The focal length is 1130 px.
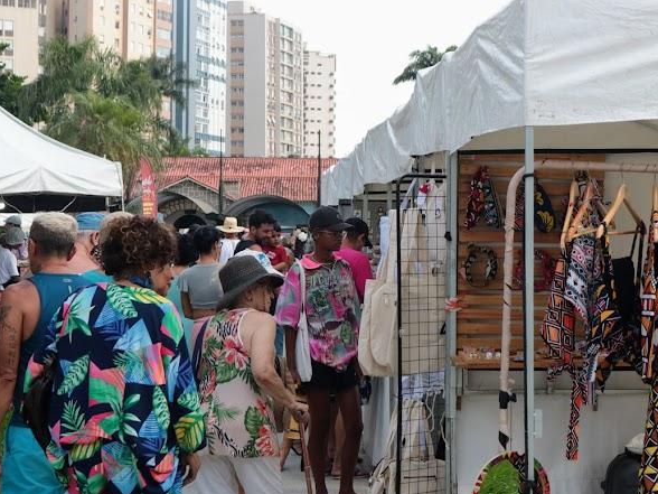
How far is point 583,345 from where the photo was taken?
189 inches

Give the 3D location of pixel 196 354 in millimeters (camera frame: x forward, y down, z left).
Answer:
(5613, 529, 651)

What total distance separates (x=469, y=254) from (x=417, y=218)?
657 mm

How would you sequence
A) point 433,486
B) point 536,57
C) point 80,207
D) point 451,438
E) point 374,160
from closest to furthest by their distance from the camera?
point 536,57 → point 451,438 → point 433,486 → point 374,160 → point 80,207

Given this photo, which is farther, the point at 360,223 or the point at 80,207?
the point at 80,207

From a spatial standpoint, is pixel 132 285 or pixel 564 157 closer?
pixel 132 285

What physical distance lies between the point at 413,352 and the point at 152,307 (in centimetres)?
256

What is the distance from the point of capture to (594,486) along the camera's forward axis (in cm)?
560

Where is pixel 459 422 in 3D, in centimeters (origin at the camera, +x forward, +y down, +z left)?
(566, 88, -66)

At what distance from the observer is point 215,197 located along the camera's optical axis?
64.6 meters

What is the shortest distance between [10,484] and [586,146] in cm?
322

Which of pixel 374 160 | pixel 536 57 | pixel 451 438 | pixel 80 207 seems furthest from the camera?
pixel 80 207

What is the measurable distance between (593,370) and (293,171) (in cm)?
6665

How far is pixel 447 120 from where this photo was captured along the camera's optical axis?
16.6 ft

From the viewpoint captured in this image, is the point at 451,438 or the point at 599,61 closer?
the point at 599,61

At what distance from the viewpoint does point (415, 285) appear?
645 centimetres

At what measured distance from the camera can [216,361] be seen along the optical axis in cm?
550

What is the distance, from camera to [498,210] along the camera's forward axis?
5.89 m

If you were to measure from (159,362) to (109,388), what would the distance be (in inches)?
7.8

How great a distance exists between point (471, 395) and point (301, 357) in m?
1.65

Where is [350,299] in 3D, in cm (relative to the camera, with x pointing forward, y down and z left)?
(778, 36, -15)

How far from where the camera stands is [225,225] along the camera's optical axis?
14.4 m

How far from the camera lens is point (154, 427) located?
4090 millimetres
